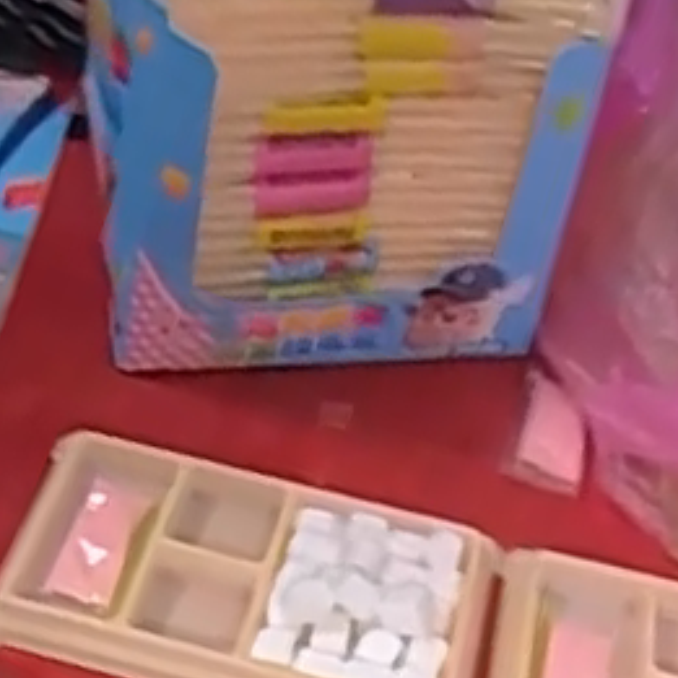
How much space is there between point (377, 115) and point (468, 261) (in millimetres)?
62

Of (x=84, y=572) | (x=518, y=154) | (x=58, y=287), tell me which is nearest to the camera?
(x=84, y=572)

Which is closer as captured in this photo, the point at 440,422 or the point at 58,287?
the point at 440,422

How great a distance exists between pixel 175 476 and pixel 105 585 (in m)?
0.044

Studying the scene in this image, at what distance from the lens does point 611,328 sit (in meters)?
0.483

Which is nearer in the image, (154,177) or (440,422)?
(154,177)

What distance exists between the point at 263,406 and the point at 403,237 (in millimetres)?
73

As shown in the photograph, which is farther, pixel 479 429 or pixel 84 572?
pixel 479 429

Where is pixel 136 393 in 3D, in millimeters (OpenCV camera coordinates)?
(-68, 18, 507)

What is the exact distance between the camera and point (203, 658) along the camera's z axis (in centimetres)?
41.4

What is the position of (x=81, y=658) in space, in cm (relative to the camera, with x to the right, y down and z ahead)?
(-7.1, 8.8, 41.8)

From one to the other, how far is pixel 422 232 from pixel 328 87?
0.067 m

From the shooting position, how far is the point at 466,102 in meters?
0.470

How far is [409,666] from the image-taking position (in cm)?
42.3

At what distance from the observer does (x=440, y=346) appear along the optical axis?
0.524 meters

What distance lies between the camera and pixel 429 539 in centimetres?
45.2

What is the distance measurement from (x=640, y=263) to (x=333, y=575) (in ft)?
0.436

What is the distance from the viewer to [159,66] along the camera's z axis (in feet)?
1.423

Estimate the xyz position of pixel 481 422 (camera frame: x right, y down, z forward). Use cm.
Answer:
(4.8, 2.8, 51.0)

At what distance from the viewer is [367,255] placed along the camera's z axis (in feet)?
1.648

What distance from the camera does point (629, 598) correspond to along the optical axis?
456mm

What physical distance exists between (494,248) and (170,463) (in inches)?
5.10

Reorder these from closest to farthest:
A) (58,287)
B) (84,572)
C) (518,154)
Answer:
(84,572), (518,154), (58,287)
